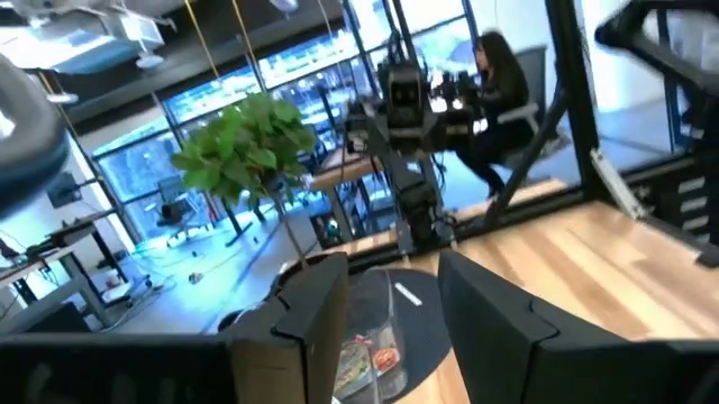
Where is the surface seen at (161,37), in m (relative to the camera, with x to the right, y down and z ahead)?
(-2.448, -2.057, 4.394)

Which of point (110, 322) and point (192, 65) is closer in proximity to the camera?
point (110, 322)

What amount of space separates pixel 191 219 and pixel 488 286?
543.8 cm

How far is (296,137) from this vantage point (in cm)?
60.8

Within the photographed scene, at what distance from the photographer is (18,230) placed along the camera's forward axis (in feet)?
11.05

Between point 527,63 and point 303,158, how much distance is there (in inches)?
87.01

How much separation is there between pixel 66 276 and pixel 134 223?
174.4 cm

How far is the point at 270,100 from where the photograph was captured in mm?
592

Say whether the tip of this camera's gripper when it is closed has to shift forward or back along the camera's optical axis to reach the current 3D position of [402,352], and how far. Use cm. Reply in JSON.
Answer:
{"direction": "forward", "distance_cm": 40.8}

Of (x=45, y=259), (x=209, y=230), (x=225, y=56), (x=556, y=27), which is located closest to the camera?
(x=556, y=27)

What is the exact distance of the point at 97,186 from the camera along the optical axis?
14.132 ft

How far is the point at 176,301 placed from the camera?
332.3cm

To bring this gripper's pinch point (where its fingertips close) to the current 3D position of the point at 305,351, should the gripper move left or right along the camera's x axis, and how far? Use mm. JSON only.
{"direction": "left", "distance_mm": 19}

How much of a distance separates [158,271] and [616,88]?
5.27 metres

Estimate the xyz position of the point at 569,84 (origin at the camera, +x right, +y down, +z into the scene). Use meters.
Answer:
(0.390, -0.229, 0.680)

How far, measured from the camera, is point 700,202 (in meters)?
0.73

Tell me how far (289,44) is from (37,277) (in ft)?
11.37

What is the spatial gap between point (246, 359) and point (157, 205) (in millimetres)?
5639

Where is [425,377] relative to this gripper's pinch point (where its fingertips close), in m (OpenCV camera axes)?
(0.072, 0.204, 0.361)

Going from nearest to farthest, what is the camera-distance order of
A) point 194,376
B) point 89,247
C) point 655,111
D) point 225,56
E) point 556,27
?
1. point 194,376
2. point 556,27
3. point 655,111
4. point 89,247
5. point 225,56

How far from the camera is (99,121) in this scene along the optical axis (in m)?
4.71

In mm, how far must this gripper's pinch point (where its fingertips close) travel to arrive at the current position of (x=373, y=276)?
680

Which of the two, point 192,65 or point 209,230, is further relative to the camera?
point 209,230

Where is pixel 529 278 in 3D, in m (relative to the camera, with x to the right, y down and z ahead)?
(0.273, 0.118, 0.590)

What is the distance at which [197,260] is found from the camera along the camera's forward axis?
421.2 centimetres

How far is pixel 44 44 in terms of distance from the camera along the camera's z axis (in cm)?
375.7

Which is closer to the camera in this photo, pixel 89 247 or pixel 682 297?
pixel 682 297
